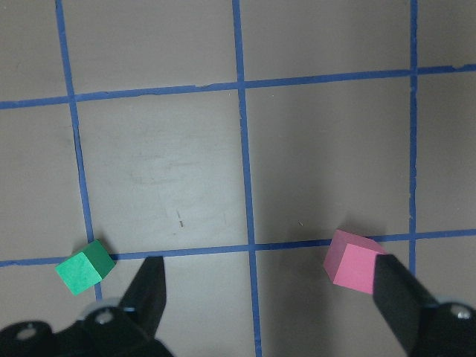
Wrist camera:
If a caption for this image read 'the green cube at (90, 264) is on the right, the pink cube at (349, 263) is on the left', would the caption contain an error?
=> yes
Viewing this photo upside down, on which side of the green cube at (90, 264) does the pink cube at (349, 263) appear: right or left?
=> left
